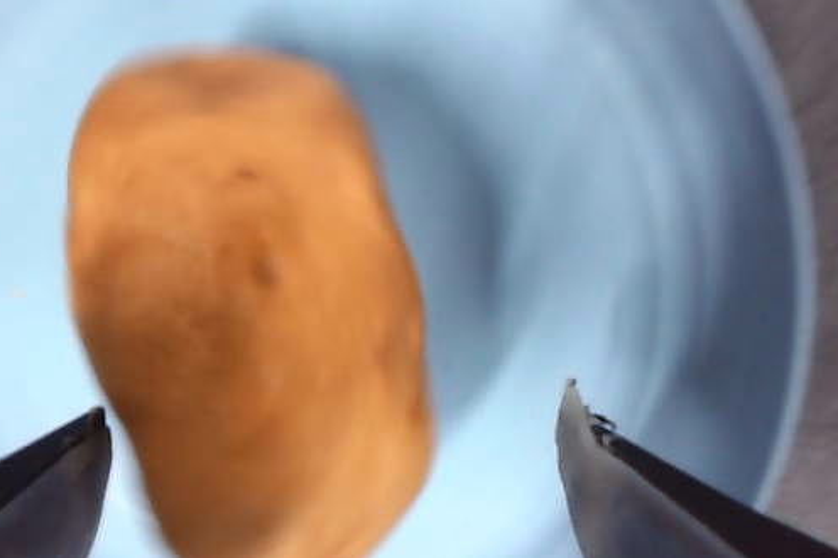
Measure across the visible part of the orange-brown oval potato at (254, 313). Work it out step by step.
Real span ≈ 5.2 cm
Edge pixels: (95, 369), (409, 260)
Span in the image = √((409 - 95)² + (369 - 260)²) = 332 px
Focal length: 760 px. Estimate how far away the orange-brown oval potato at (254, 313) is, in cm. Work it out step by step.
Distance from the camera = focal length · real span / span in the image = 760 · 5.2 / 332 = 11.9 cm
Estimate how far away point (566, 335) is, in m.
0.16
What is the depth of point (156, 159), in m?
0.11
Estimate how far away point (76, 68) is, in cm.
16.1
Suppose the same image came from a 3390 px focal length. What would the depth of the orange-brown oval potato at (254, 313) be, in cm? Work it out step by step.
Distance from the camera = focal length · real span / span in the image = 3390 · 5.2 / 332 = 53.1 cm
